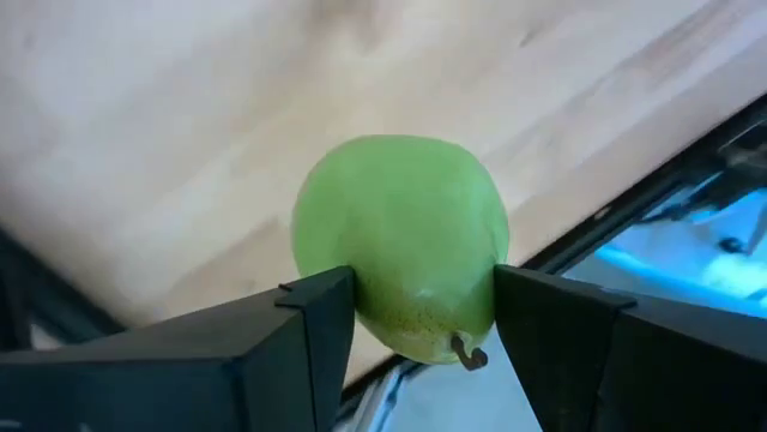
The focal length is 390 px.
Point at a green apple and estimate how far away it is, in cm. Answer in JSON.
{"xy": [402, 240], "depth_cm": 10.6}
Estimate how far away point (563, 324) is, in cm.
7.5
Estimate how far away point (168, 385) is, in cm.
3.8
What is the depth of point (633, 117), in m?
0.266
